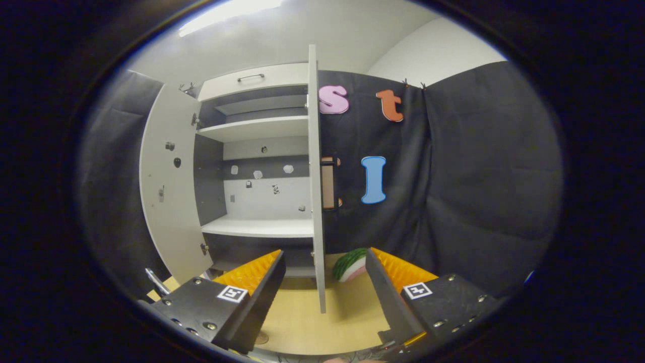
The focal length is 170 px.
Please estimate how far pixel 248,266 lies from pixel 256,137. I need it in cm.
76.0
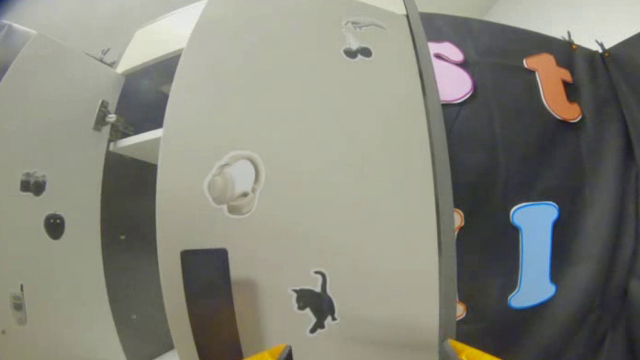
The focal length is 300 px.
Please estimate how far pixel 412,101 lies from pixel 108,212. I need it in cm.
49.7
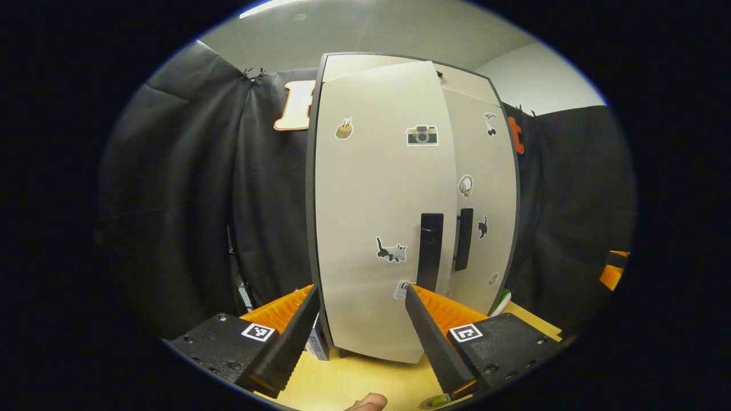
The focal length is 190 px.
Please estimate how far pixel 240,117 lies from pixel 275,322. I need it in cm.
89.0
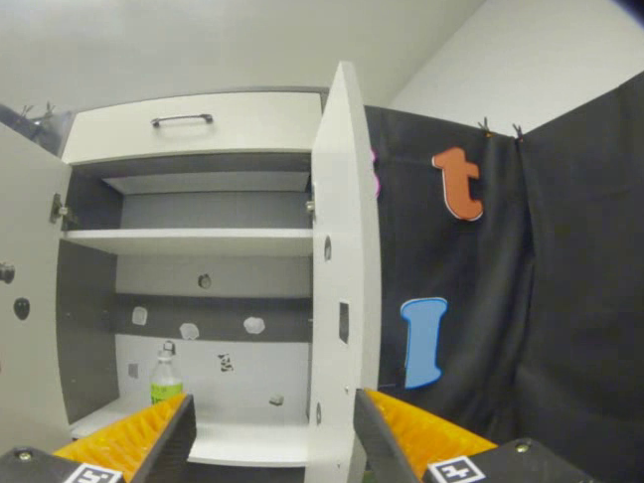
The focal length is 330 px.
Please estimate how far pixel 96,143 lies from pixel 224,30. I need it in cm.
171.0
